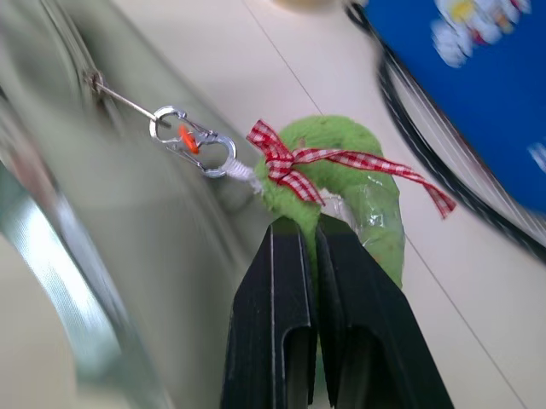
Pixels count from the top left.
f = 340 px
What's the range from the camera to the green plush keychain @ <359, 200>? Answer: It's about 109 mm away.
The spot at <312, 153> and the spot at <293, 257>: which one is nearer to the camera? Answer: The spot at <293, 257>.
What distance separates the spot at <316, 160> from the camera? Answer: 106 mm from the camera.
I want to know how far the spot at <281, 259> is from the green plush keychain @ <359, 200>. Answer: Best guess: 47 mm.
